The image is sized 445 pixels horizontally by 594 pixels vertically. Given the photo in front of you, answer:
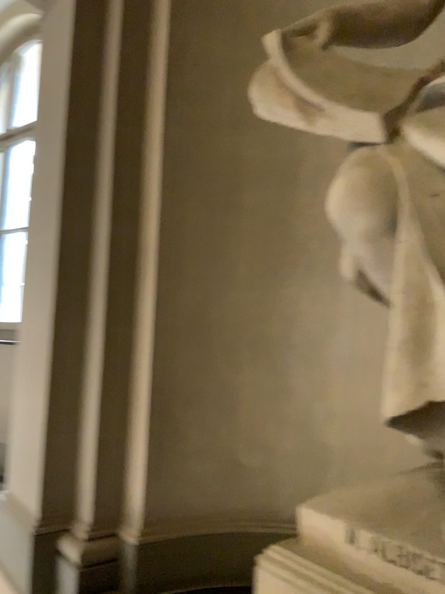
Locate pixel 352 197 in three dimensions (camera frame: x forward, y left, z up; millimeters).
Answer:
(1257, -327, 248)

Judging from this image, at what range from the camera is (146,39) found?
2.51 m

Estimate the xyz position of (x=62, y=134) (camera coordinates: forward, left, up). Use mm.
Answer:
(2576, 836, 834)

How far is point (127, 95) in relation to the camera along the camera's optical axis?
2531 mm

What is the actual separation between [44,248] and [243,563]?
183 centimetres

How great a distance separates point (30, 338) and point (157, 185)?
99 cm

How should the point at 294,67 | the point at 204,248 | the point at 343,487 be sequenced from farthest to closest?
the point at 204,248 > the point at 343,487 > the point at 294,67

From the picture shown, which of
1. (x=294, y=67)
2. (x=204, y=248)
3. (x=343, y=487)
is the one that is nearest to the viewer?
(x=294, y=67)

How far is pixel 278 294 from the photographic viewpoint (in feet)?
8.34

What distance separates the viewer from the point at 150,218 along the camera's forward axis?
2.41 m

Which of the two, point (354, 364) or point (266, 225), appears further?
point (266, 225)

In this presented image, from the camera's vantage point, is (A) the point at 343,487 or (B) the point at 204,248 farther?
(B) the point at 204,248

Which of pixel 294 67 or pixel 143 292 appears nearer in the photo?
pixel 294 67

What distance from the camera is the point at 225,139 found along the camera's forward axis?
2588mm

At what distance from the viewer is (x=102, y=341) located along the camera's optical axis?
7.86ft

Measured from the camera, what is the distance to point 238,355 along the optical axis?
252 cm

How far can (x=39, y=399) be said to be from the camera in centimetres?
240

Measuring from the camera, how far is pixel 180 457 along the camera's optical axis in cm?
240

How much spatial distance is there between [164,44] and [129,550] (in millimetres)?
2426

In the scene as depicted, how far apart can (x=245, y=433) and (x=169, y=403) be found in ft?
1.38

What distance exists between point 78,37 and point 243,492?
247 cm

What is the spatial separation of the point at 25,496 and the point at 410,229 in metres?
2.20

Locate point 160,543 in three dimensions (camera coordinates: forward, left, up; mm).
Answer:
(2293, 294, -1145)
